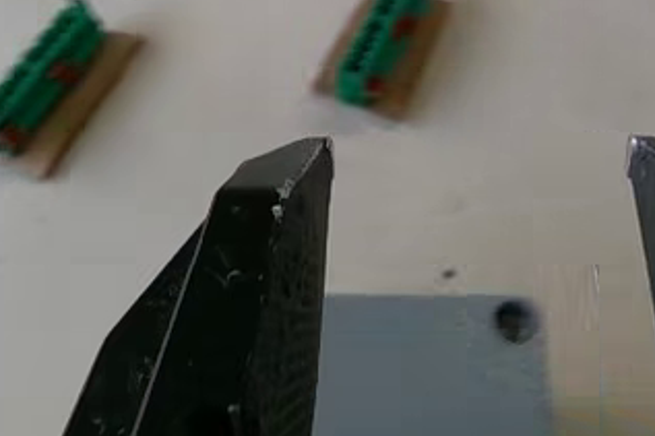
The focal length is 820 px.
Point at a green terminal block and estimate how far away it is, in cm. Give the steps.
Location: (13, 110)
Edge pixels: (19, 61), (62, 97)
Size in the image = √((62 − 19)² + (97 − 61)²) = 56 px
Real size ≈ 1.5 cm
Distance from the camera = focal length × real size ÷ size in the image = 820 × 1.5 ÷ 56 = 22.0 cm
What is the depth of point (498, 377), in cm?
13.1
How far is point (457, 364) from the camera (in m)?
0.13
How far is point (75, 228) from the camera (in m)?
0.21
